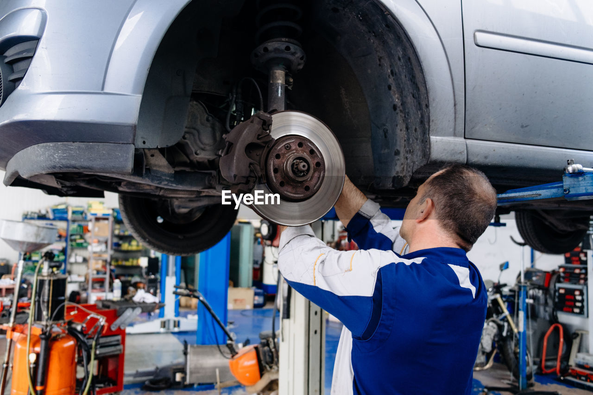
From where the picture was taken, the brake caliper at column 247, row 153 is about 130.2 cm away.
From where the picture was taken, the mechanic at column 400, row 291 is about 119.3 cm away.
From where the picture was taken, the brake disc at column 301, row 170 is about 135.3 cm away.
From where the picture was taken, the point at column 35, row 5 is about 123.2 cm away.
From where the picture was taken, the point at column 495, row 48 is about 155.7 cm away.
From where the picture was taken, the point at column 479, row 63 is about 154.0 cm away.
